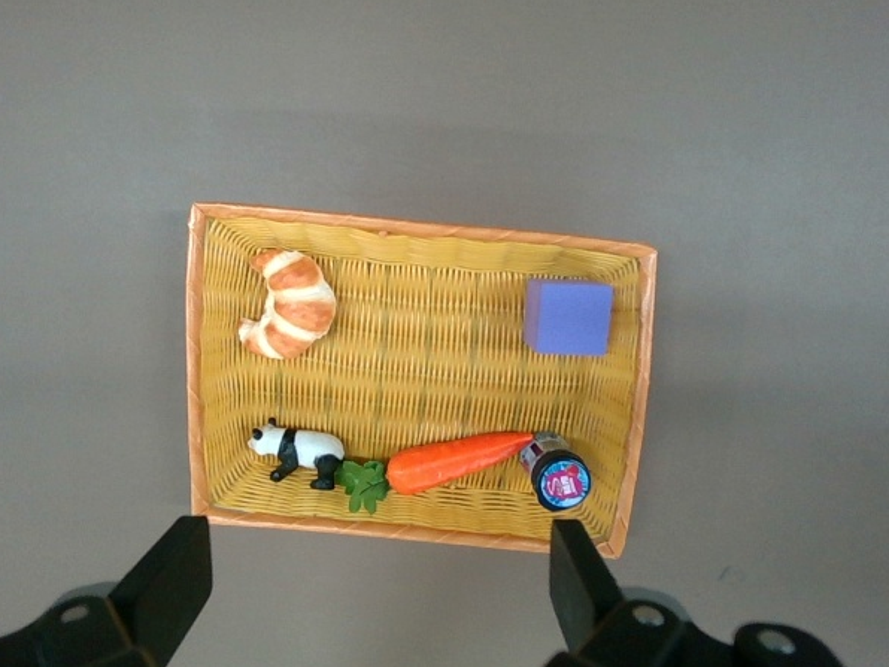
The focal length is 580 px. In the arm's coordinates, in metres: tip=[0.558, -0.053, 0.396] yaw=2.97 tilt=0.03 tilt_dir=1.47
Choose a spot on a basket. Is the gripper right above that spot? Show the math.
Basket: pixel (422, 358)
Where the gripper would land: (405, 352)
Gap right in the image ≈ 0.017 m
Gap up in the image ≈ -0.007 m
Image right, in the arm's axes = (cos(yaw), sin(yaw)) = (cos(2.97), sin(2.97)) = (-0.985, 0.171)
Image up, in the arm's axes = (-sin(yaw), cos(yaw)) = (-0.171, -0.985)
Move = gap right · image right + gap up · image up = 0.017 · (-0.985, 0.171) + (-0.007) · (-0.171, -0.985) = (-0.016, 0.010) m
New position = tip + move = (0.558, -0.053) + (-0.016, 0.010) = (0.542, -0.043) m
Length of the move = √((-0.016)² + 0.010²) = 0.019 m
Lined up (within 0.02 m)? 0.019 < 0.02, so yes
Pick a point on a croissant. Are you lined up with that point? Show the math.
Croissant: pixel (300, 299)
Where the gripper would land: (405, 352)
Gap right in the image ≈ -0.088 m
Gap up in the image ≈ 0.056 m
Image right, in the arm's axes = (cos(yaw), sin(yaw)) = (cos(2.97), sin(2.97)) = (-0.985, 0.171)
Image up, in the arm's axes = (-sin(yaw), cos(yaw)) = (-0.171, -0.985)
Move = gap right · image right + gap up · image up = -0.088 · (-0.985, 0.171) + 0.056 · (-0.171, -0.985) = (0.077, -0.070) m
New position = tip + move = (0.558, -0.053) + (0.077, -0.070) = (0.635, -0.123) m
Length of the move = √(0.077² + (-0.070)²) = 0.104 m
Lined up (within 0.02 m)? 0.104 ≥ 0.02, so no
